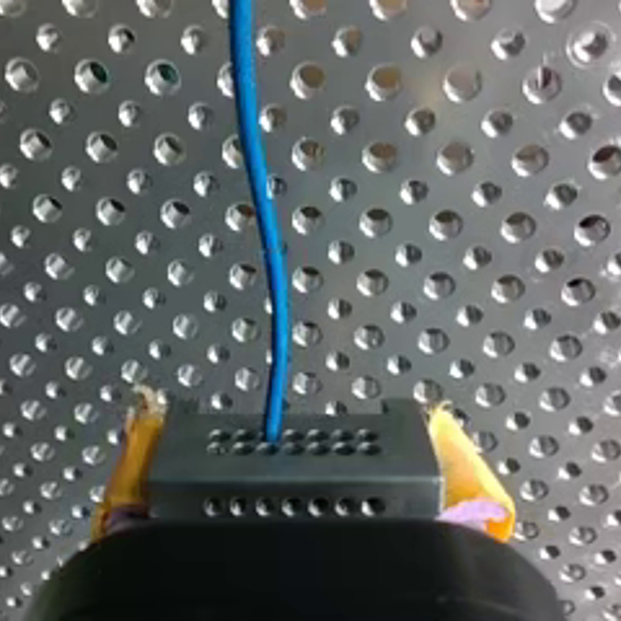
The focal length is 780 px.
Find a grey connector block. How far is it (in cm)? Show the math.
Position in the image: (350, 469)
Edges: (156, 461), (435, 458)
Apparent size = √((435 − 156)² + (461 − 458)²) = 279 px
Actual size ≈ 4.3 cm
Distance = focal length × actual size / apparent size = 780 × 4.3 / 279 = 12.0 cm
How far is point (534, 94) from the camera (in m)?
0.204
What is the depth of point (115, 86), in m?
0.216
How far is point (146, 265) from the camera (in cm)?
24.6
